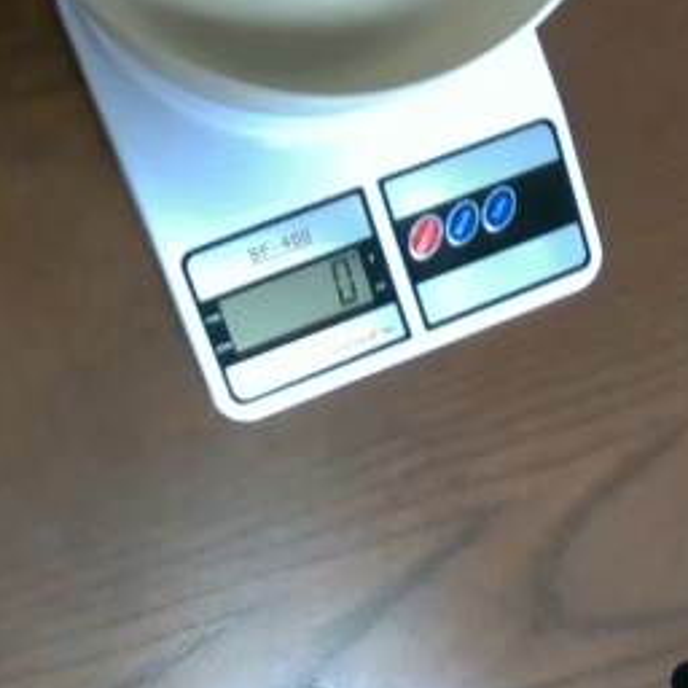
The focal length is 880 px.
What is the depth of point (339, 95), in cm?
21.5
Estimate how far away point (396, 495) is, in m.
0.325
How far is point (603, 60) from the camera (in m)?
0.329
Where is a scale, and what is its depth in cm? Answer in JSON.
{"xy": [388, 259], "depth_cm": 30.5}
